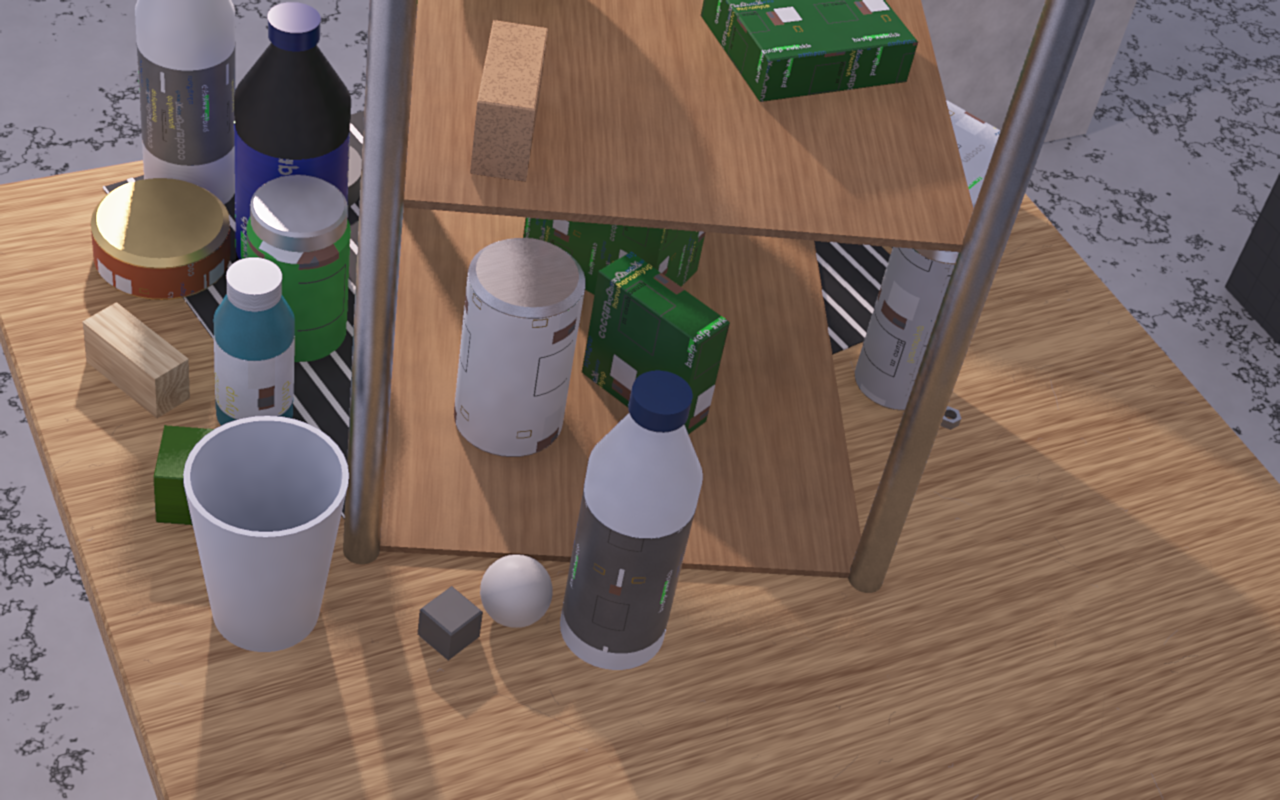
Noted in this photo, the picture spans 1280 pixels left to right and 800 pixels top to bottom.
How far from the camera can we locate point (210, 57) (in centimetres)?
118.0

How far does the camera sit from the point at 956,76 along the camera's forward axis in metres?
2.457

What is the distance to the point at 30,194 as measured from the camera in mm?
1254

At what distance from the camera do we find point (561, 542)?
1.102m

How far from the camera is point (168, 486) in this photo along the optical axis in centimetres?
105.6

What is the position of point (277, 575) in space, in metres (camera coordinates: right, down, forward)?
(-0.183, 0.089, 0.970)

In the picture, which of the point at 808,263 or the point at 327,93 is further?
the point at 808,263

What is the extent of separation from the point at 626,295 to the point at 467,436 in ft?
0.413

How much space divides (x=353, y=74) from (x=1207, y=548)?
1.619 m

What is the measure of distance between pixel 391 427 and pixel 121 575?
184 millimetres

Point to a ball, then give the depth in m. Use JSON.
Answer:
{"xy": [516, 591], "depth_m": 1.035}

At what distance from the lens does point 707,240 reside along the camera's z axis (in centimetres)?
130.7

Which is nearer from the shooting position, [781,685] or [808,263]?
[781,685]

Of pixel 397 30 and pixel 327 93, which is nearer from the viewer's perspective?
pixel 397 30

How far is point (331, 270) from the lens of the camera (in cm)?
113.0

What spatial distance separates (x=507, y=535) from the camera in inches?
43.29

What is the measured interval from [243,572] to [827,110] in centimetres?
38.2

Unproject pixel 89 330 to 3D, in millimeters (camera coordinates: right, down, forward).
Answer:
(-325, -41, 1133)

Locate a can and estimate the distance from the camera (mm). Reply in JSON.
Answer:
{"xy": [160, 238], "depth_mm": 1188}
